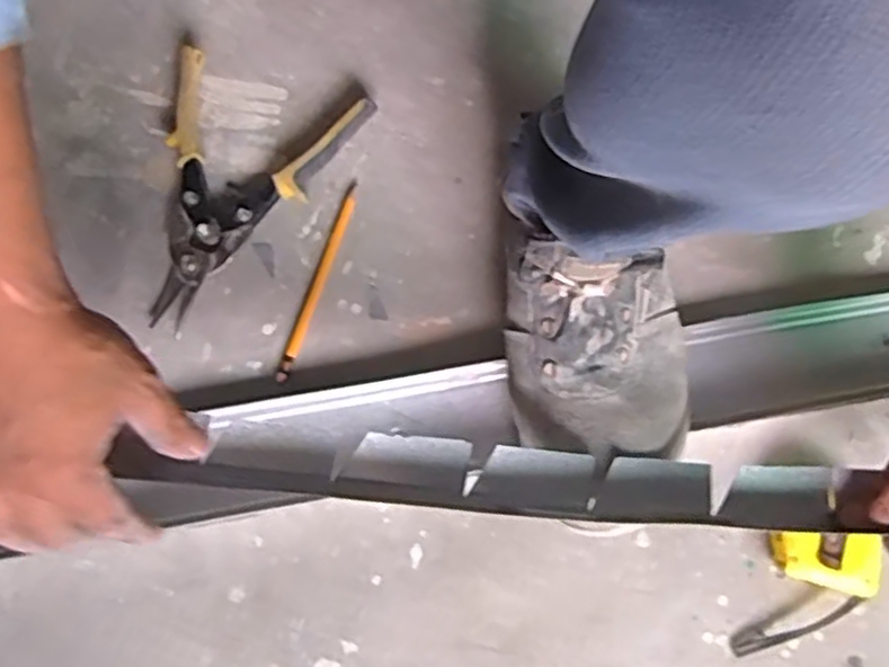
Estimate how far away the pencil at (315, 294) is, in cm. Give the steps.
Edges: (355, 184), (278, 382)
Real span across the view ≈ 16.7 cm
Span in the image = √((355 - 278)² + (382 - 184)²) = 212 px
Focal length ≈ 770 px
Distance = focal length × real span / span in the image = 770 × 16.7 / 212 = 60.7 cm
